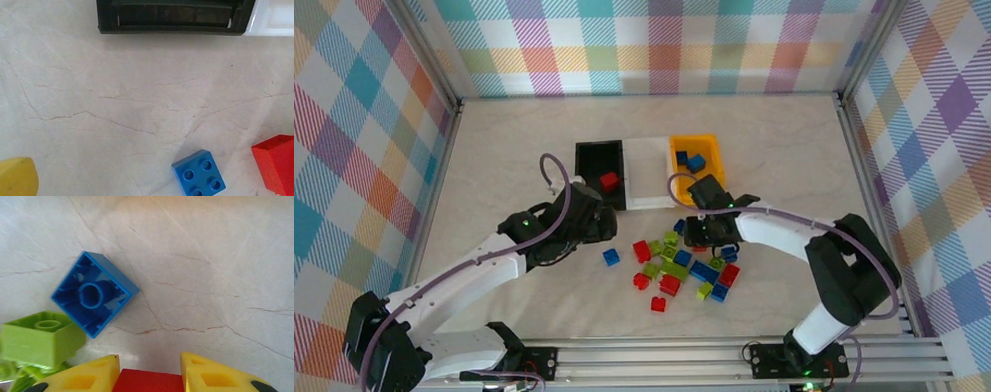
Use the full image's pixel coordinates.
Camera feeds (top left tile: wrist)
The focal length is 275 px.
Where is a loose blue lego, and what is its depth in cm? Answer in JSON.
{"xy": [199, 177], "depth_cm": 21.0}
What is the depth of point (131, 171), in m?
0.222
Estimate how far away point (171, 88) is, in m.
0.241
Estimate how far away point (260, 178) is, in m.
0.239
